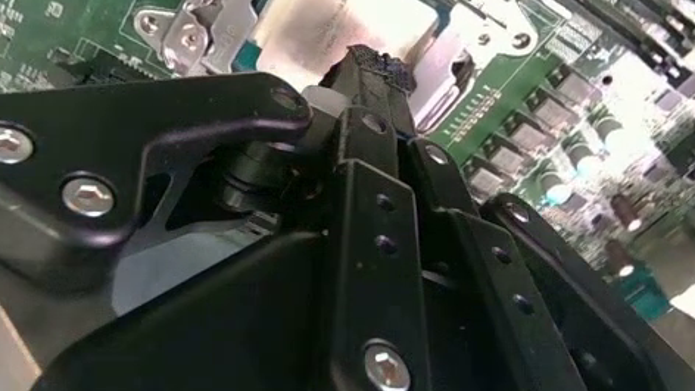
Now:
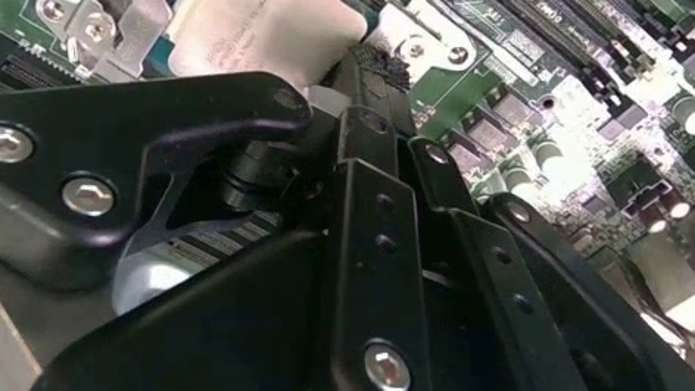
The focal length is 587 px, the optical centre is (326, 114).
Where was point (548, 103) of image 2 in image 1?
[607, 80]
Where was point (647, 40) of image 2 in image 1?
out of view
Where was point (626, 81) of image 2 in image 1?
[682, 54]
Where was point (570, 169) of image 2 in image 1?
[631, 141]
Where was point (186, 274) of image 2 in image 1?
hidden
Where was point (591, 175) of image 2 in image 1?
[650, 146]
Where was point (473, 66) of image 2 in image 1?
[535, 50]
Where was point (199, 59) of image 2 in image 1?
[284, 60]
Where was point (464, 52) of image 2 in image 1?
[526, 37]
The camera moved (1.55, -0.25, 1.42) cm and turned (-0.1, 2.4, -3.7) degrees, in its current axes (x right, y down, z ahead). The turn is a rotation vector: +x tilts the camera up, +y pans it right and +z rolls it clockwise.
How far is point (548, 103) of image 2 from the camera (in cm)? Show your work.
Match in image 1: (607, 80)
Lens distortion: small
Corrected for the turn = (607, 80) rotated by (0.1, -2.4, 3.7) degrees = (579, 97)
Disparity in x = 579 − 548 = 31 px
Pixels from centre = 579 − 326 = 253 px
Depth = (focal length × move right − pixels from centre × move ahead) / disparity = (587 × 1.55 − 253 × 1.42) / 31 = (909.85 − 359.26) / 31 = 550.59 / 31 = 17.8 cm
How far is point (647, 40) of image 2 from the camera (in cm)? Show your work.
Match in image 1: out of view, so can't triangulate
Estimated depth ≈ 14.8 cm
